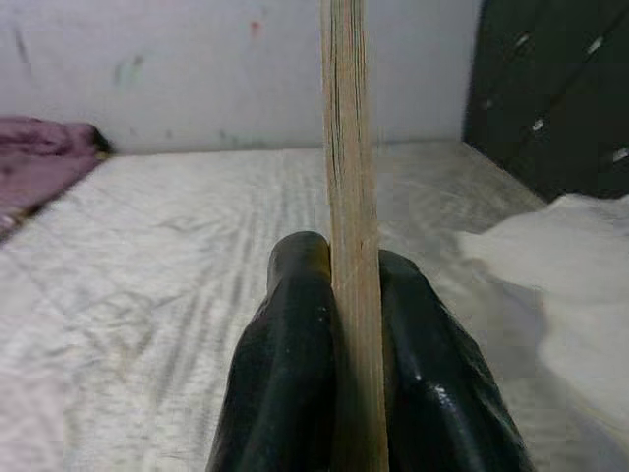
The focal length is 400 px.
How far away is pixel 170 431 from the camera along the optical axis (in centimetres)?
47.9

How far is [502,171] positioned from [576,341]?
2.643 ft

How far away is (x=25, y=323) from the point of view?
0.662 metres

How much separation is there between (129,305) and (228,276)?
0.175 metres

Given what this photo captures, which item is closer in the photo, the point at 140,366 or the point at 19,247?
the point at 140,366

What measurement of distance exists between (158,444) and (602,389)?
1.587ft

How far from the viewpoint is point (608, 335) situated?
42.1cm

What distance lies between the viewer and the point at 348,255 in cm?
7.3

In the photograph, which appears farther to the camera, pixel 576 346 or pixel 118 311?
pixel 118 311

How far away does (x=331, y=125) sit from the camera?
0.282 feet

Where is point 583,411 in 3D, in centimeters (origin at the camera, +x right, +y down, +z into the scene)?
(27.6, 18.2, 41.0)

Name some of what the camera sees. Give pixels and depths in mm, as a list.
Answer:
- thin book (346,147): 82 mm

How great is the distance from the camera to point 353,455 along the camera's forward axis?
0.064 metres

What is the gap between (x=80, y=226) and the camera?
95.2 centimetres

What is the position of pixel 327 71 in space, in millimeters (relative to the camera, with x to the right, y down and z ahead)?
(3, -37, 91)

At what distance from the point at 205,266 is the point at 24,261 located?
1.291ft

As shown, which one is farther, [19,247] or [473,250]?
[19,247]

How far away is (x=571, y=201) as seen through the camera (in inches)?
26.81
